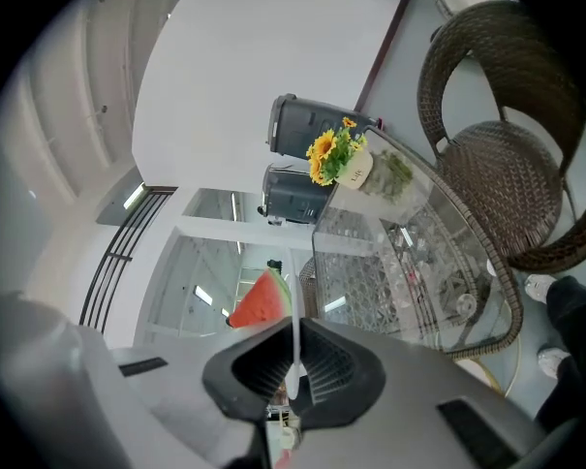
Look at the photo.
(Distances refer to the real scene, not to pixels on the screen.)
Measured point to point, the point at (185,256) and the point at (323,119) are 3.019 m apart.
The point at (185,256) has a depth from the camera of 2.444 m.
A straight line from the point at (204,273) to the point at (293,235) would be 2.669 m long.
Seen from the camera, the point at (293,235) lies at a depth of 2.045 m.
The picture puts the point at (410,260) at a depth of 0.215 m.
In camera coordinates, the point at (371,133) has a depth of 0.353 m.
